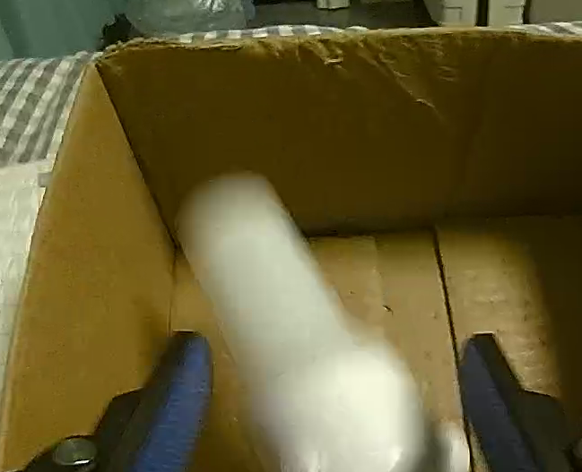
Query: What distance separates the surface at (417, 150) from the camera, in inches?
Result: 7.9 in
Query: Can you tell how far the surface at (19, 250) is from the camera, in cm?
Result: 25.6 cm
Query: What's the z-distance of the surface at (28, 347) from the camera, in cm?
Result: 11.4 cm
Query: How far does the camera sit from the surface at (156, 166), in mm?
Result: 199 mm
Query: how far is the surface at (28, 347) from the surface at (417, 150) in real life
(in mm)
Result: 149 mm
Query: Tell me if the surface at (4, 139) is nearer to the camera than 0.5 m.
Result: yep
